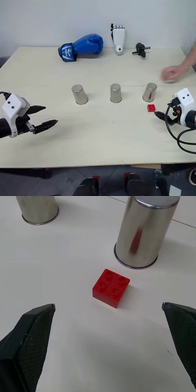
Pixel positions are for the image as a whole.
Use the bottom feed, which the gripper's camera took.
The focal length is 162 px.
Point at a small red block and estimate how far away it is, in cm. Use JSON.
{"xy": [111, 288], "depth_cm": 17.6}
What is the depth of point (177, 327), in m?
0.09
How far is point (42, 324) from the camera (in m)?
0.08
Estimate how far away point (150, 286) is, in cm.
20.3
